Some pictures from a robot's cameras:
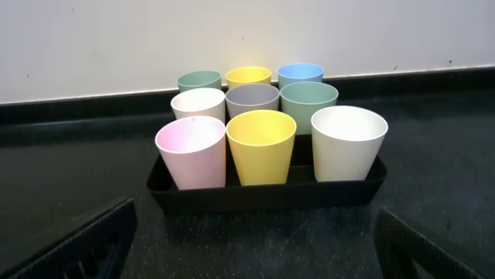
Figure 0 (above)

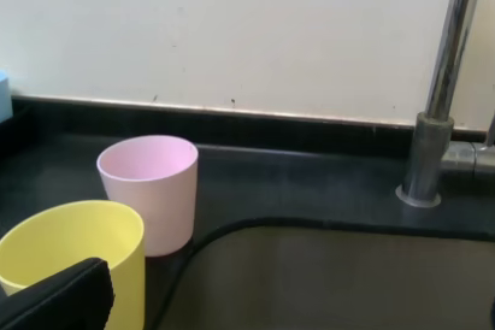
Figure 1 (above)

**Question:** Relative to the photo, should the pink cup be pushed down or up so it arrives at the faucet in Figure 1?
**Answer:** up

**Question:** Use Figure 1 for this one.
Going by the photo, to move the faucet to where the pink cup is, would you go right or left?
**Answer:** left

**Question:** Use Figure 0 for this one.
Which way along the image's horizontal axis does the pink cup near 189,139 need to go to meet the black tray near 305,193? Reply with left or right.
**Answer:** right

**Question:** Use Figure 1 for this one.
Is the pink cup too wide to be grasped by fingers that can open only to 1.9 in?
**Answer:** yes

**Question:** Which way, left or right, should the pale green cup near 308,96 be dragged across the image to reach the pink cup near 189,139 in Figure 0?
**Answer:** left

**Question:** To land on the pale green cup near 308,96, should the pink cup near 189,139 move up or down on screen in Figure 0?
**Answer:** up

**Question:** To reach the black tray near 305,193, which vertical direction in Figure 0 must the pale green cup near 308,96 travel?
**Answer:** down

